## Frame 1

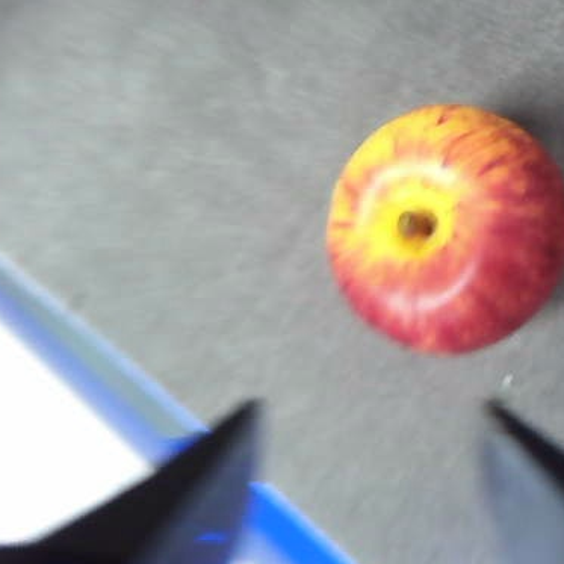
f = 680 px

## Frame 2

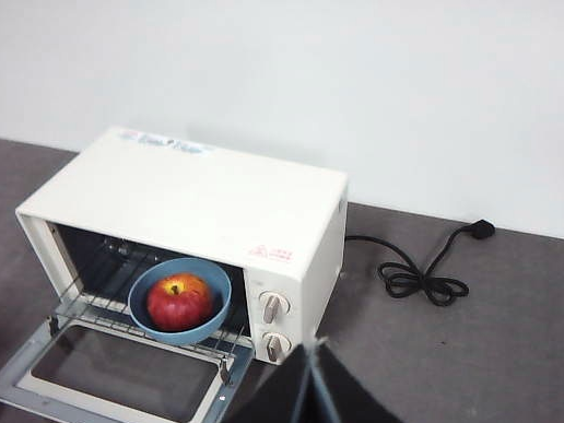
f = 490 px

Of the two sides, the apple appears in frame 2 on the left.
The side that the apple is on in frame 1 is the right.
